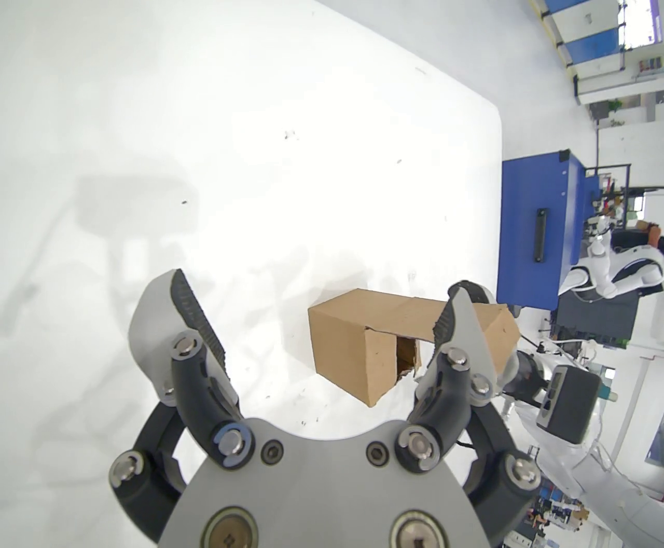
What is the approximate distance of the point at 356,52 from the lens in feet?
0.87

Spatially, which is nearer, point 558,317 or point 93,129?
point 93,129

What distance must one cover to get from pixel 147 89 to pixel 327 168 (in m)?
0.16

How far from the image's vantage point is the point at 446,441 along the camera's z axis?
0.06 metres

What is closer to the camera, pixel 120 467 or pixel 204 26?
pixel 120 467

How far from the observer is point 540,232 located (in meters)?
0.59

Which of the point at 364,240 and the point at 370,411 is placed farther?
the point at 370,411

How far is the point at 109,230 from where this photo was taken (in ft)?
0.51

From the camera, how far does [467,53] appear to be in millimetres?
1787

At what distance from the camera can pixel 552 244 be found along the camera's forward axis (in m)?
0.59

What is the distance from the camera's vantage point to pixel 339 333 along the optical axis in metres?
0.23

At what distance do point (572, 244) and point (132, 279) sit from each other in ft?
4.05

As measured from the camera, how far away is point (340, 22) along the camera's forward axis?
0.24m

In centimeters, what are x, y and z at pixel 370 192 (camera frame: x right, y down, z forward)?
(5.8, -10.8, 30.6)

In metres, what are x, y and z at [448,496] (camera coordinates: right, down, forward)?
(0.026, 0.045, 0.049)

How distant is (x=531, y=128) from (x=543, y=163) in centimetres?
349.7

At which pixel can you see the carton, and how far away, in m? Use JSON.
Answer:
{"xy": [363, 343], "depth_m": 0.210}

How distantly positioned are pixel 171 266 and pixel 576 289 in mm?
2863
